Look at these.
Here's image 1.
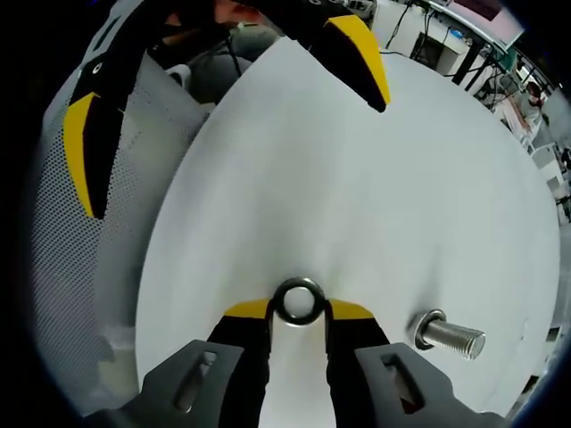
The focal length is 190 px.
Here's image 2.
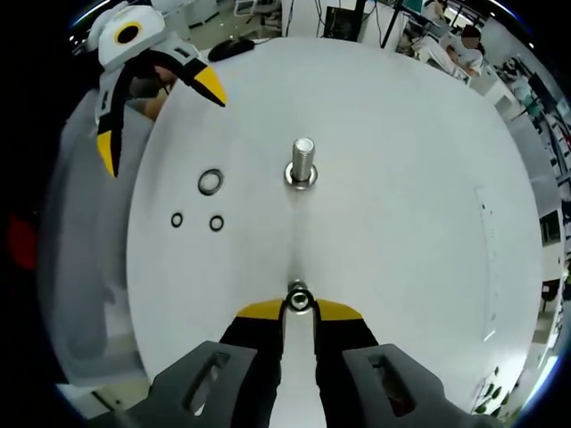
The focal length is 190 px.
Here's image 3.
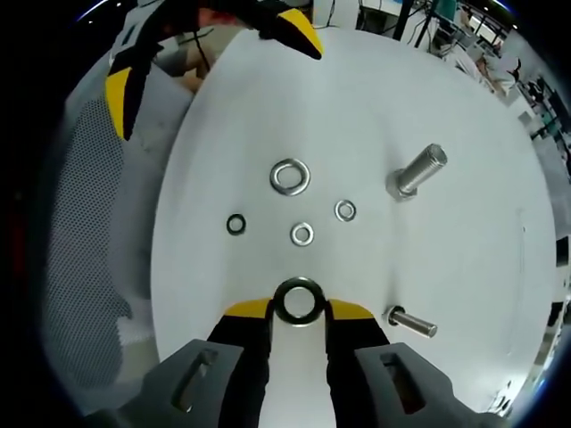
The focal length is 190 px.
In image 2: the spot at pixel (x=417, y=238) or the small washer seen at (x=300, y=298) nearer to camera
Should be the small washer seen at (x=300, y=298).
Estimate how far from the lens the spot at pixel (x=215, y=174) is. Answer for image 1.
It's roughly 6 inches from the lens.
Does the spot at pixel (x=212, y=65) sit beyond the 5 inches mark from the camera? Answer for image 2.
Yes
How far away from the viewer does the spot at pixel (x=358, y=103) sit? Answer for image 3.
7 inches from the camera.
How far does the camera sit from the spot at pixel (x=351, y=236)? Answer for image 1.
5 inches.
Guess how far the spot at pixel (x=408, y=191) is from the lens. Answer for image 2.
Close to 8 inches.
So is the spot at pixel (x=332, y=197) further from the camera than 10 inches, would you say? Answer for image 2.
No
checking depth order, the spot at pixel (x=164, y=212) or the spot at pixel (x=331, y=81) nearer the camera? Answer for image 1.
I'd say the spot at pixel (x=164, y=212).
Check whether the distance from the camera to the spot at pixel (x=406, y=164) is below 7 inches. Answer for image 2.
No
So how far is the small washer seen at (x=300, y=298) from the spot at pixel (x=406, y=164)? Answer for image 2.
About 9 inches apart.
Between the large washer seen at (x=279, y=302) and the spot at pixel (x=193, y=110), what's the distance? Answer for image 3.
I'd say 10 inches.
